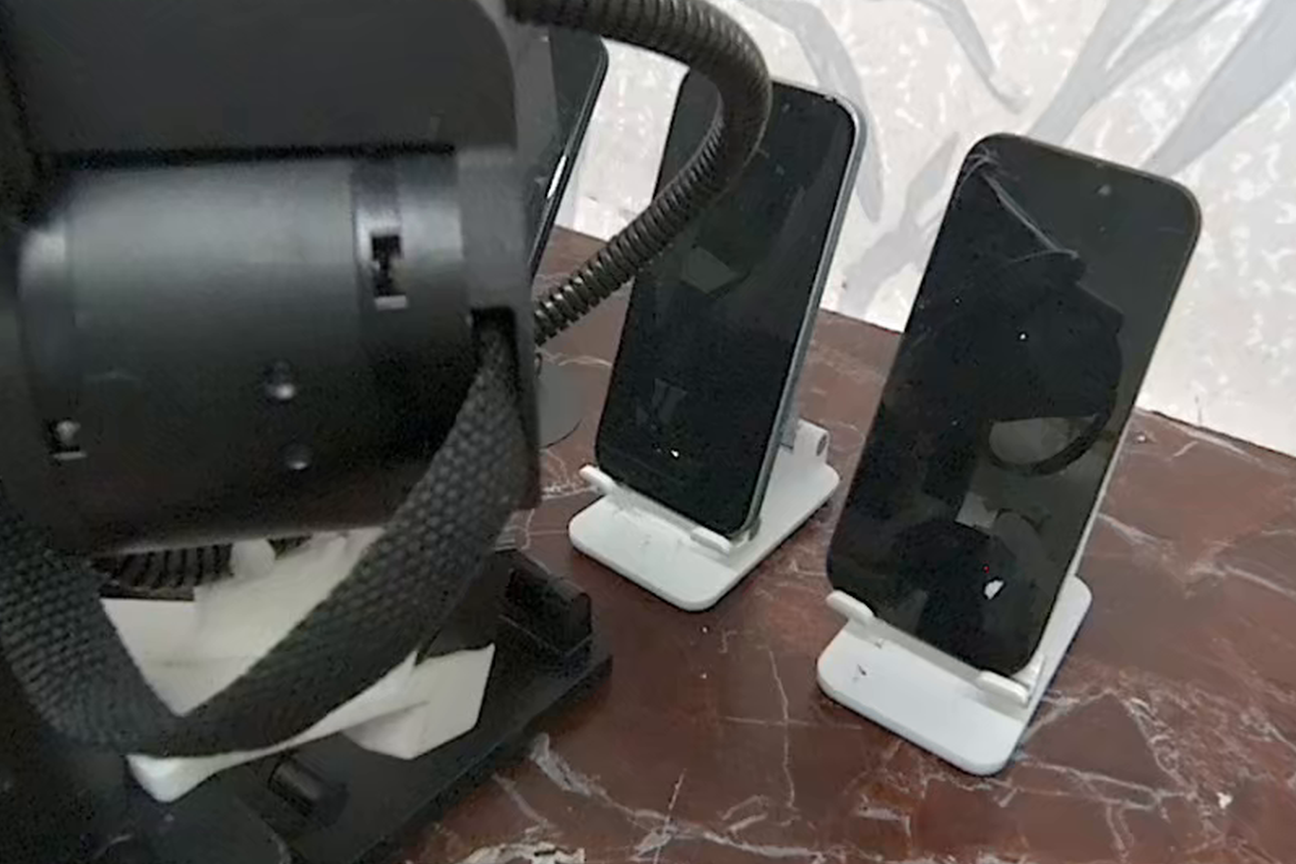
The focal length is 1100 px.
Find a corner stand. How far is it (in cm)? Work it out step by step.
Pixel: (949, 705)
Edges: (821, 688), (1053, 674)
Size in the image = √((1053 - 821)² + (688 - 674)²) = 232 px
Real size ≈ 7.3 cm
Distance = focal length × real size / size in the image = 1100 × 7.3 / 232 = 34.6 cm
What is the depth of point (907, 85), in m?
0.596
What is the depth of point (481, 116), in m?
0.119
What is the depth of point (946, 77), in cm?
58.5
